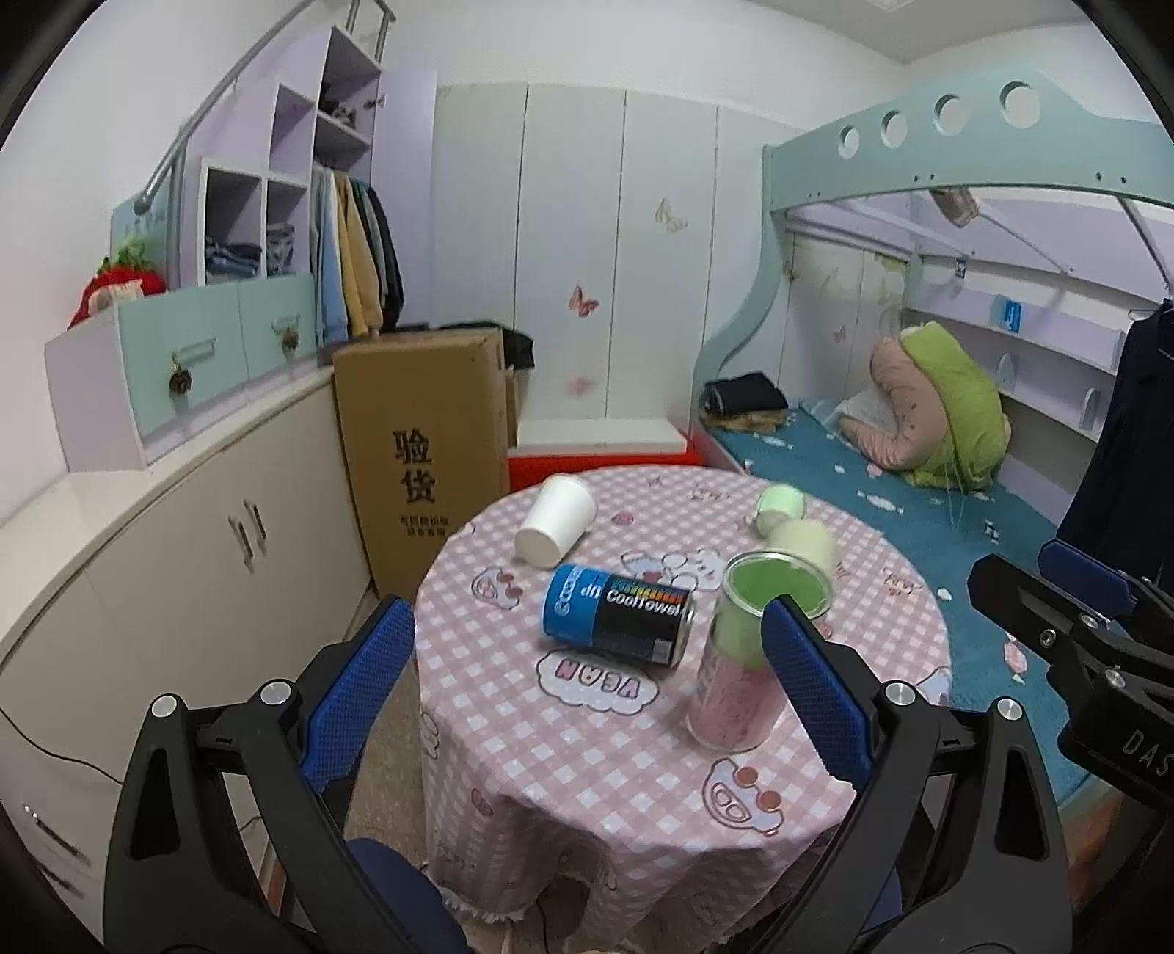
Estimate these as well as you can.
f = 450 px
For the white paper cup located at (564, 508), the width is 0.06 m.
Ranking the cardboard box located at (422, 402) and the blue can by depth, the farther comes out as the cardboard box.
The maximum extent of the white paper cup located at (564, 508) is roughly 0.11 m.
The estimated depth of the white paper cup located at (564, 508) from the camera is 0.47 m.
